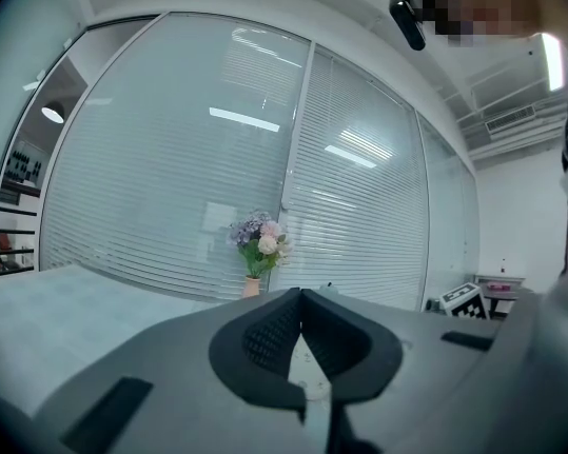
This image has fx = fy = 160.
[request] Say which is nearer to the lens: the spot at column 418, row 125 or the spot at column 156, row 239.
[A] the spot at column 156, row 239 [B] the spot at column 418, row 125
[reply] A
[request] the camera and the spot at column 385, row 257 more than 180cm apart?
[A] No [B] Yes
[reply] A
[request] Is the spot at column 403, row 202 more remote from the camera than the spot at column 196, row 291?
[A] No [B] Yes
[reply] B
